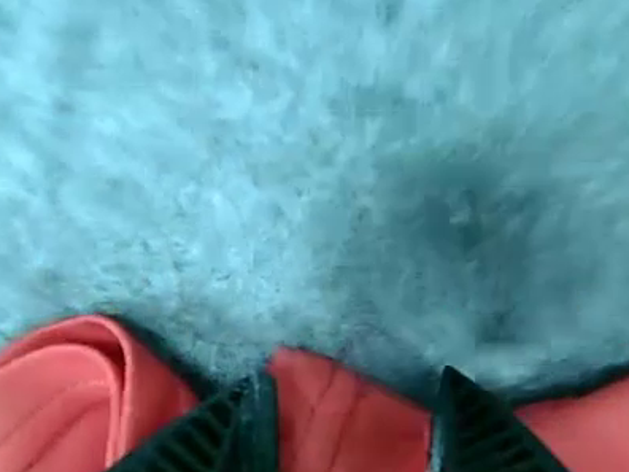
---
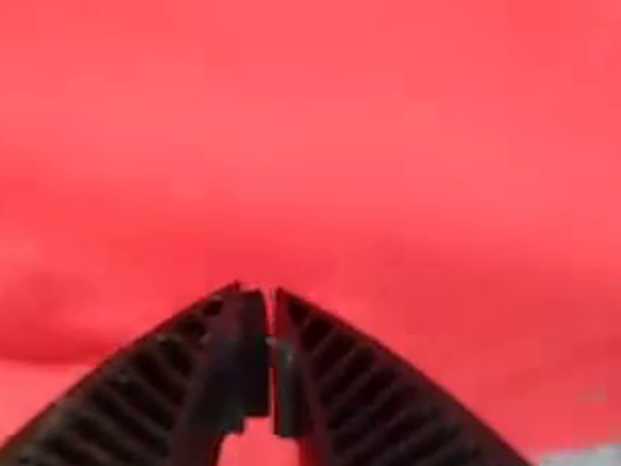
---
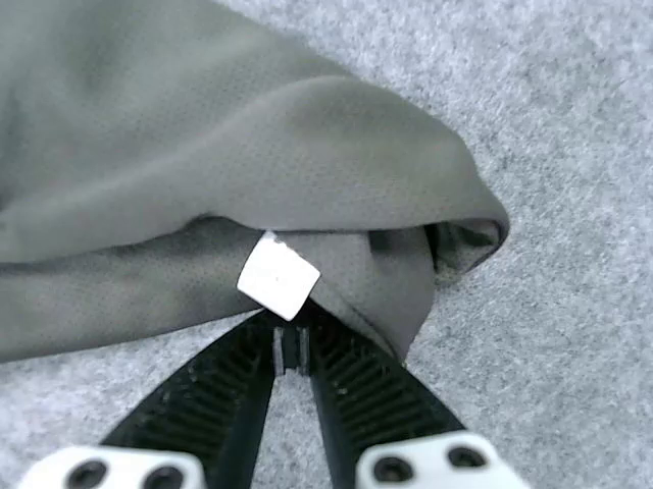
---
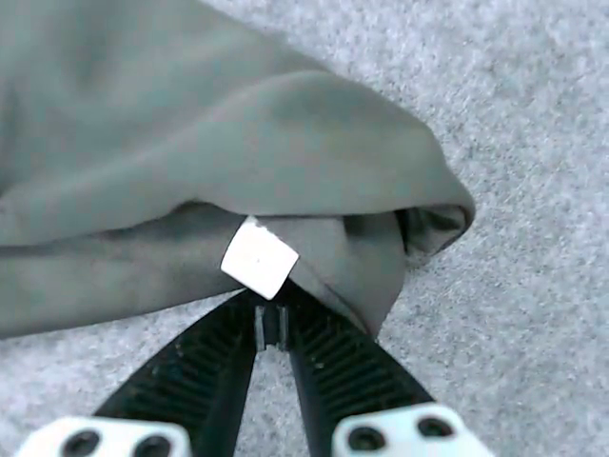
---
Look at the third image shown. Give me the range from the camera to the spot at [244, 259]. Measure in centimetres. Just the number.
14.2
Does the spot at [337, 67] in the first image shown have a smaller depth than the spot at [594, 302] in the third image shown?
Yes.
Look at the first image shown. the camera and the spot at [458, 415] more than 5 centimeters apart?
Yes.
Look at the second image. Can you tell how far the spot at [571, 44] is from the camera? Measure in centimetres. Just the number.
16.2
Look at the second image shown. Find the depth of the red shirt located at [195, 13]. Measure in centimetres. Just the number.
16.2
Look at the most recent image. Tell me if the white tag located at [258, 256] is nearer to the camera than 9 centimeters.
No.
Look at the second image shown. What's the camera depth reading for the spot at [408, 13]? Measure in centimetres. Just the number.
16.0
